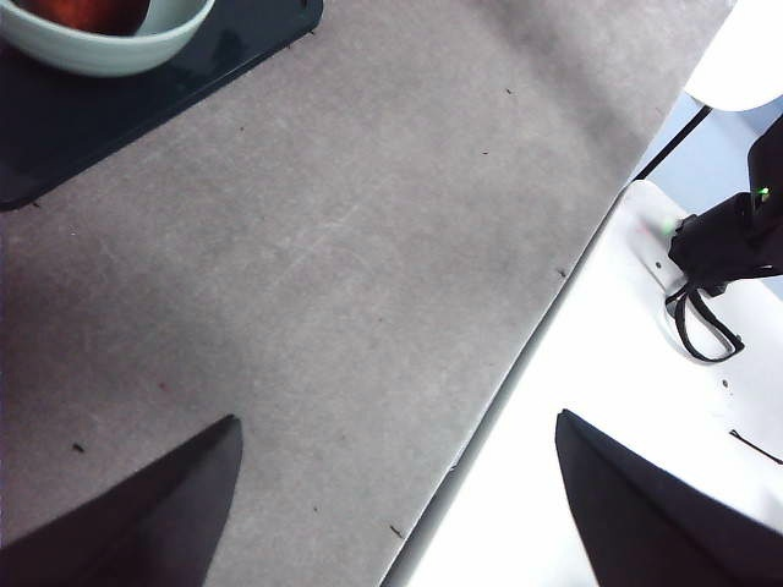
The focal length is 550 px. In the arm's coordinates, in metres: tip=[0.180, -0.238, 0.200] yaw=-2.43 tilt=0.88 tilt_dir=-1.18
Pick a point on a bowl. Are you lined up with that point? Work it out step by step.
Bowl: at (99, 50)
Going straight down, the gripper lands at: (270, 508)
Offset right in the picture ≈ -0.109 m
Offset up in the picture ≈ 0.183 m
Picture right, in the arm's axes = (cos(yaw), sin(yaw)) = (cos(-2.43), sin(-2.43)) = (-0.757, -0.653)
Picture up, in the arm's axes = (-sin(yaw), cos(yaw)) = (0.653, -0.757)
Move = offset right · picture right + offset up · picture up = -0.109 · (-0.757, -0.653) + 0.183 · (0.653, -0.757) = (0.202, -0.067) m
Goal = tip + move = (0.180, -0.238) + (0.202, -0.067) = (0.382, -0.305) m
Distance to move = √(0.202² + (-0.067)²) = 0.213 m
Lined up (within 0.02 m)? 0.213 ≥ 0.02, so no
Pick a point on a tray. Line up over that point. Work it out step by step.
Tray: at (74, 122)
Going straight down, the gripper lands at: (270, 508)
Offset right in the picture ≈ -0.126 m
Offset up in the picture ≈ 0.184 m
Picture right, in the arm's axes = (cos(yaw), sin(yaw)) = (cos(-2.43), sin(-2.43)) = (-0.757, -0.653)
Picture up, in the arm's axes = (-sin(yaw), cos(yaw)) = (0.653, -0.757)
Move = offset right · picture right + offset up · picture up = -0.126 · (-0.757, -0.653) + 0.184 · (0.653, -0.757) = (0.216, -0.057) m
Goal = tip + move = (0.180, -0.238) + (0.216, -0.057) = (0.396, -0.295) m
Distance to move = √(0.216² + (-0.057)²) = 0.223 m
Lined up to begin with (within 0.02 m)? 0.223 ≥ 0.02, so no
